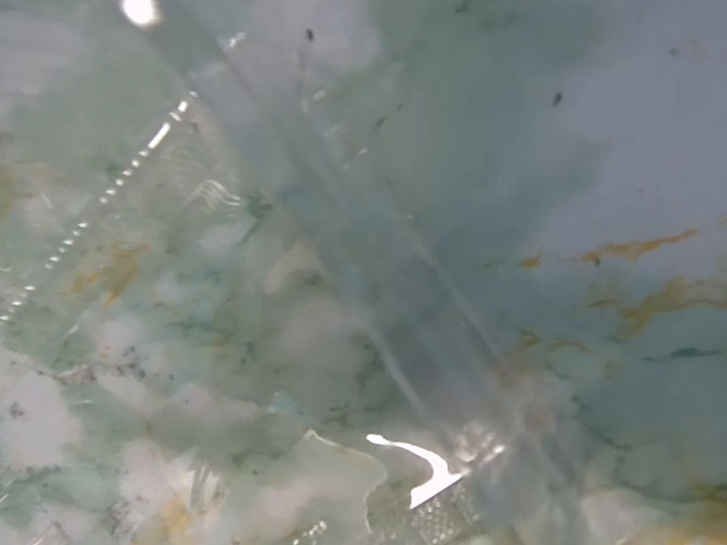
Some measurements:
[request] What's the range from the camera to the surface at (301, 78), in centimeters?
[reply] 12
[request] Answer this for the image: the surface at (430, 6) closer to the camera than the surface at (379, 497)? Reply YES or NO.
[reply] YES
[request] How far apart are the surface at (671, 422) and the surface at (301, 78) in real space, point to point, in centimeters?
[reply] 9
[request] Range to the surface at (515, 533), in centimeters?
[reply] 12
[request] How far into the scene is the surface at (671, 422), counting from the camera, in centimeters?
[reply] 10
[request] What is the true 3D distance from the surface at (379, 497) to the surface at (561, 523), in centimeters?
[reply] 4
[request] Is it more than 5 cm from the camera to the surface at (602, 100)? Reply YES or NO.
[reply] YES
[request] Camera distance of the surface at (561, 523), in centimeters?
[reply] 11
